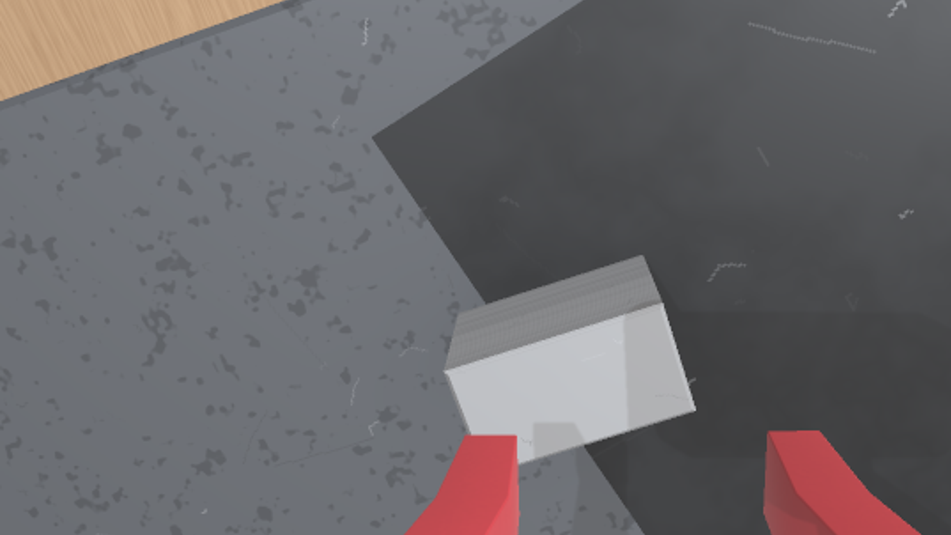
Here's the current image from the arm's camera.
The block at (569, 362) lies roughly 40 millimeters from the fingertips.
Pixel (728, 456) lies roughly 89 millimeters from the fingertips.
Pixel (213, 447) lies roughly 125 millimeters from the fingertips.
